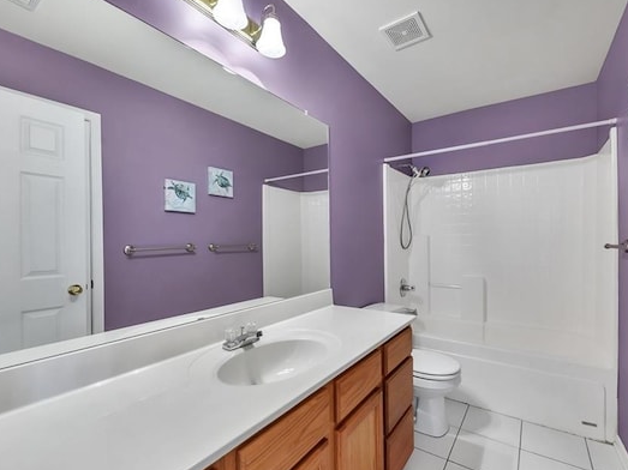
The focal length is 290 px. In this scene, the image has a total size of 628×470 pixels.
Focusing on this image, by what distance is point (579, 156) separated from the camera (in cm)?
218

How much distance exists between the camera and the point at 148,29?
3.44 ft

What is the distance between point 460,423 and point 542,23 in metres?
2.51

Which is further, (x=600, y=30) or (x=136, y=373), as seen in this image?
(x=600, y=30)

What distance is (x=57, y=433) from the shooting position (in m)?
0.64

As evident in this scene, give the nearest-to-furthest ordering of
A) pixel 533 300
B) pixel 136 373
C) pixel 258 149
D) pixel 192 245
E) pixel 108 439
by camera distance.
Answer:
pixel 108 439 → pixel 136 373 → pixel 192 245 → pixel 258 149 → pixel 533 300

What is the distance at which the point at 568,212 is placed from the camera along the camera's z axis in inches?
87.2

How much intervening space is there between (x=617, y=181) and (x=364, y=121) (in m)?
1.63

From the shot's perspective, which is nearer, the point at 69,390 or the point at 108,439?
the point at 108,439

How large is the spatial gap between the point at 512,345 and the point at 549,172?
1522 mm

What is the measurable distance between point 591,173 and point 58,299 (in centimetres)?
322

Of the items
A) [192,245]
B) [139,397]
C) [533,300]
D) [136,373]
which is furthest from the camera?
[533,300]

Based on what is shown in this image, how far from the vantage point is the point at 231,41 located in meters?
1.31

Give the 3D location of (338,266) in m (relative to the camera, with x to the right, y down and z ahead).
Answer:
(0.17, 0.21, 1.85)

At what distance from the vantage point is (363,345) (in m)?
1.07

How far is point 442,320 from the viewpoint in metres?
2.68

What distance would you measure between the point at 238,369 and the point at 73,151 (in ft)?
2.78

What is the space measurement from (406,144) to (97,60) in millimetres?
2576

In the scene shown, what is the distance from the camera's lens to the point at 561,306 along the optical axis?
223cm

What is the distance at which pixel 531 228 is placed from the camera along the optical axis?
238 centimetres

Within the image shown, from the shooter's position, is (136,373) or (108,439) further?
(136,373)

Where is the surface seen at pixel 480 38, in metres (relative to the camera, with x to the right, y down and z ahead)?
(1.05, -1.22, 1.74)

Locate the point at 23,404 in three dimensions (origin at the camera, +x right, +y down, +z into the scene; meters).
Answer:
(-0.69, 0.41, 0.75)
